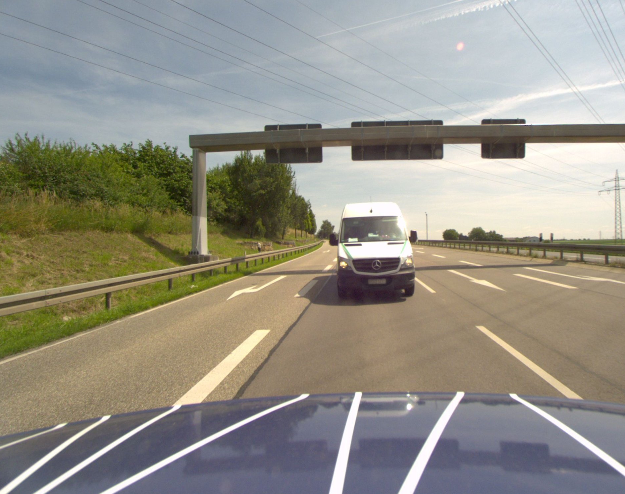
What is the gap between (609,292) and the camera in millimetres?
6620

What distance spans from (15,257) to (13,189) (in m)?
3.91

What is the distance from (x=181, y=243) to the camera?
17681 millimetres

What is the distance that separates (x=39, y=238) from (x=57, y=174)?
4597mm

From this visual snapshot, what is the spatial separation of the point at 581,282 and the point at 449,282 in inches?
155

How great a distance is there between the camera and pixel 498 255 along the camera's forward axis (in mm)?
17688

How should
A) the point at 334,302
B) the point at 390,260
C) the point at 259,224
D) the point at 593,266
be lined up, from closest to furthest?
the point at 390,260 < the point at 334,302 < the point at 593,266 < the point at 259,224

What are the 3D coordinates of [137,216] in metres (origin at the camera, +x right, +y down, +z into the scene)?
(-8.89, -1.63, 17.46)

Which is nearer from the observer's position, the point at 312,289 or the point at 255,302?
the point at 255,302

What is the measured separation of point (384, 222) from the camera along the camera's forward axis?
821cm

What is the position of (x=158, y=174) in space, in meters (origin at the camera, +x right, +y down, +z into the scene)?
(-9.87, -4.86, 21.87)

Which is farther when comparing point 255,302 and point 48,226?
point 48,226

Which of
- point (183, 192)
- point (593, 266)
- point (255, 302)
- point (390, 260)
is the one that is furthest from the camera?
point (183, 192)

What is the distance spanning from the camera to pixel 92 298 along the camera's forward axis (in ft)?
23.9

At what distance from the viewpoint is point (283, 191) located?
27178 millimetres

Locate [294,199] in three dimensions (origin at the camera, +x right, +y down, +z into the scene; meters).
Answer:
(-1.73, -5.79, 37.17)

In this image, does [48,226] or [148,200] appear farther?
[148,200]

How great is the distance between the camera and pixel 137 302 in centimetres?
1032

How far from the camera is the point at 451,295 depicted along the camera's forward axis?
25.3ft

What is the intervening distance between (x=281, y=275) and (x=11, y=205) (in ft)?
31.9

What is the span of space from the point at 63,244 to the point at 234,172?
1673cm

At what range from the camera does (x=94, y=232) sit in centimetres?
1319

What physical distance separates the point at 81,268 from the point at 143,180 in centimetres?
1000
